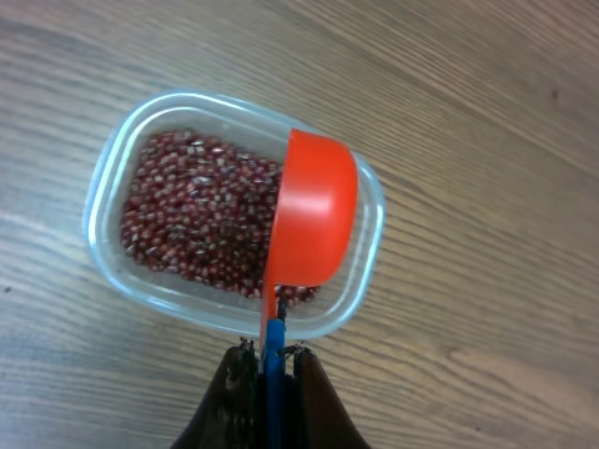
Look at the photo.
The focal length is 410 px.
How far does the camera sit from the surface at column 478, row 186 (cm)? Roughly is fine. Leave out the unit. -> 36
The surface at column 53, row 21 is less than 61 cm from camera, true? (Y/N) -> Y
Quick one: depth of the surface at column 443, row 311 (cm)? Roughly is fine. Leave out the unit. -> 35
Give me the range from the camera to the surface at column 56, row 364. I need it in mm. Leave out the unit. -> 252
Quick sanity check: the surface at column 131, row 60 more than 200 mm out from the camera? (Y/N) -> Y
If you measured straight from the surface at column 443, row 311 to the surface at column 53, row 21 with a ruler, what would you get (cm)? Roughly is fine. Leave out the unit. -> 36
